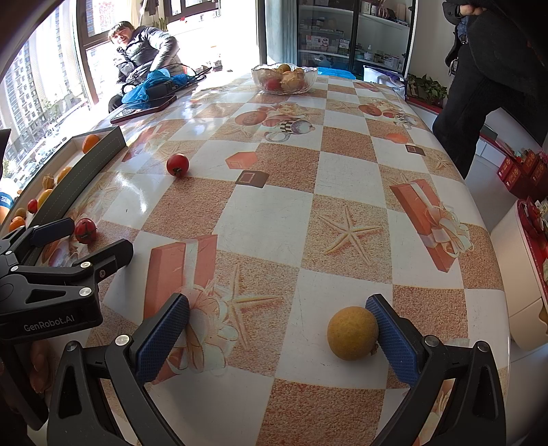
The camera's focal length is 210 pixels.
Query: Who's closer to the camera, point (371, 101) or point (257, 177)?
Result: Point (257, 177), by the look of it.
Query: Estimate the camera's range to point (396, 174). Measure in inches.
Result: 7.1 inches from the camera.
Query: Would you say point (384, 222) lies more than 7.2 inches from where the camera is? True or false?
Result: False
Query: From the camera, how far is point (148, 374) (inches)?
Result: Approximately 2.2 inches.
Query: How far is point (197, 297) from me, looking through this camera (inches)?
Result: 4.5 inches or so.
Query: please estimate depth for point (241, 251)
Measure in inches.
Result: Depth: 5.2 inches.
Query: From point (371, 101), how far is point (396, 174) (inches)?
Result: It's about 9.6 inches.
